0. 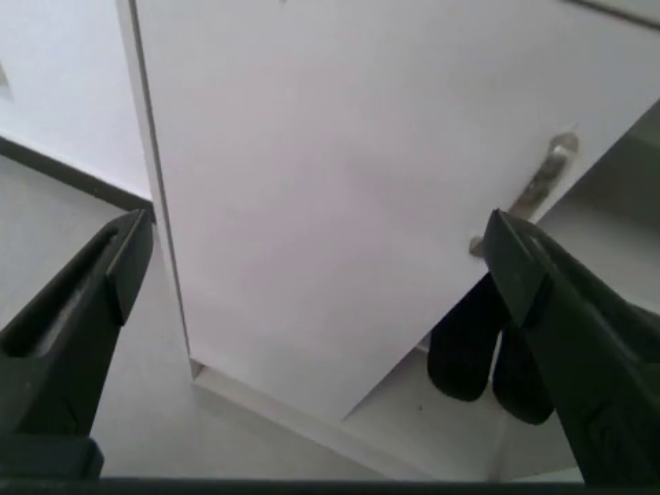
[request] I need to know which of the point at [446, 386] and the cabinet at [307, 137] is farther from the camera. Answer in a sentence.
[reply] The point at [446, 386] is the farther one.
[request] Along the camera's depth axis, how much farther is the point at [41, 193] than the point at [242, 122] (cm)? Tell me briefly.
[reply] by 68.3 cm
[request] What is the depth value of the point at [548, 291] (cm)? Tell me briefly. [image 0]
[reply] Roughly 10.5 cm from the viewpoint.
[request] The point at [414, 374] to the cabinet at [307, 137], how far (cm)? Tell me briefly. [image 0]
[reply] Close to 60.3 cm.
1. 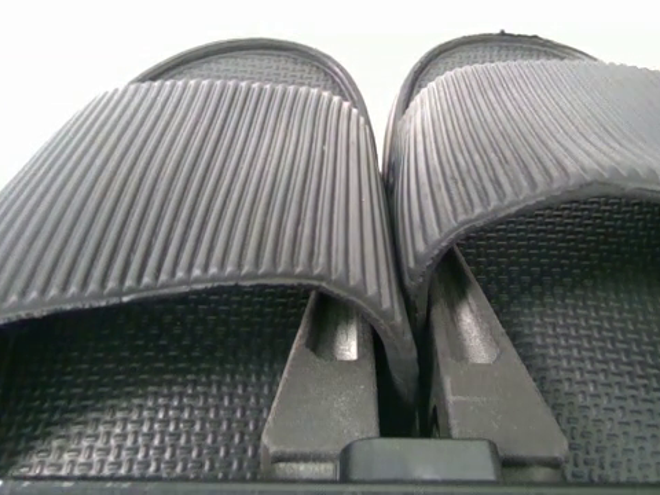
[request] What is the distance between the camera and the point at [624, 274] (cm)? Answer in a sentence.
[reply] I'd say 10.5 cm.
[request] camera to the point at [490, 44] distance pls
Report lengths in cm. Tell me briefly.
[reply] 13.8 cm.
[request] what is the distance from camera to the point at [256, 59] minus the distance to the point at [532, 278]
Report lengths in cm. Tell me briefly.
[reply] by 2.6 cm
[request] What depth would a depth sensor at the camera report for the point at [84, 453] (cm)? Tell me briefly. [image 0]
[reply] Looks like 5.8 cm.
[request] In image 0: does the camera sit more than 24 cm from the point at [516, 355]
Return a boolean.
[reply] true
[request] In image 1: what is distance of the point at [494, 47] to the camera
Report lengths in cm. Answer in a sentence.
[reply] That's 13.7 cm.
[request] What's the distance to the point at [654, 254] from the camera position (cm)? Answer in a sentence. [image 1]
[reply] It's roughly 10.7 cm from the lens.
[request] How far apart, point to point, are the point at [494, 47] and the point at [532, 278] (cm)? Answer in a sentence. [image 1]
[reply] They're about 7.7 cm apart.
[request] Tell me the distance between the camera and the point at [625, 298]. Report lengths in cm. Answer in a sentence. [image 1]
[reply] It's about 10.1 cm away.
